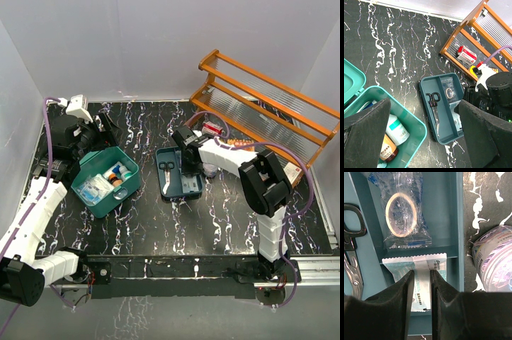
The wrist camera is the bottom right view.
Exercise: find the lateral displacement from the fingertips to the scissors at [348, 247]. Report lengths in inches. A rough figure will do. 3 inches to the left
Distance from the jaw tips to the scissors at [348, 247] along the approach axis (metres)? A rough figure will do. about 0.02 metres
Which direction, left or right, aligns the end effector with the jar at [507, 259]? right
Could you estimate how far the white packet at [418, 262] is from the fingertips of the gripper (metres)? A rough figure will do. about 0.02 metres
